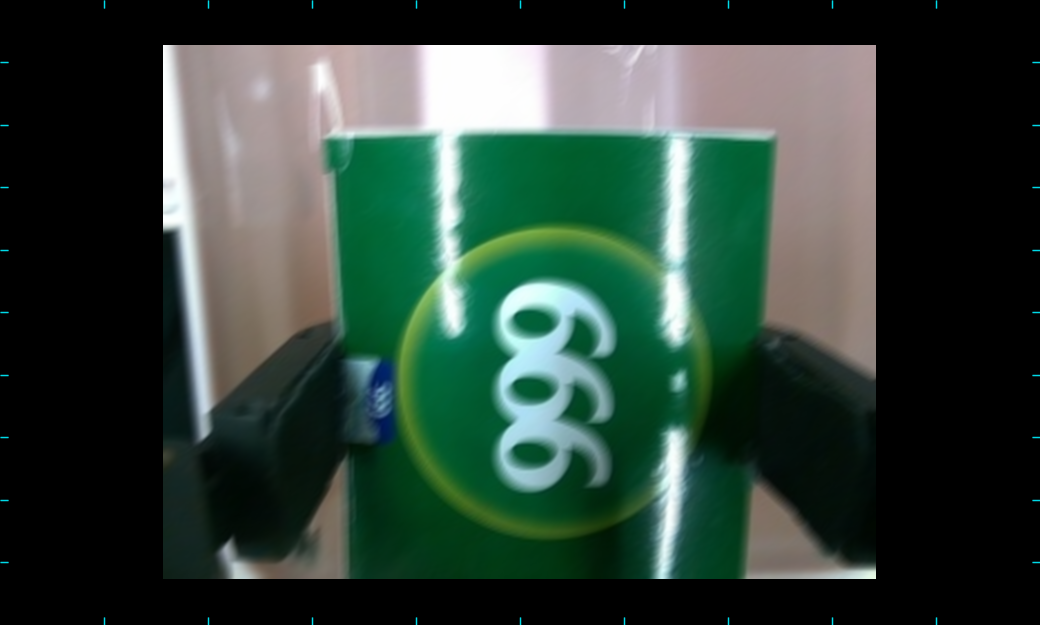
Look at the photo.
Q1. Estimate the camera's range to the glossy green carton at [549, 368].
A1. The glossy green carton at [549, 368] lies at roughly 77 mm from the camera.

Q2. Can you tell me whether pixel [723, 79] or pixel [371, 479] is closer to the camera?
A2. Looking at pixel [723, 79] and pixel [371, 479], the camera sits closer to pixel [371, 479].

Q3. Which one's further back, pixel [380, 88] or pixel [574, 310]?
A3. Looking at pixel [380, 88] and pixel [574, 310], the one further back is pixel [380, 88].

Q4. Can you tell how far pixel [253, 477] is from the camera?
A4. The z-distance from the camera to pixel [253, 477] is 61 mm.

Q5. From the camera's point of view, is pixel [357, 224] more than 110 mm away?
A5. No.

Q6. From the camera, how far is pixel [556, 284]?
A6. The photo places pixel [556, 284] at a depth of 75 mm.

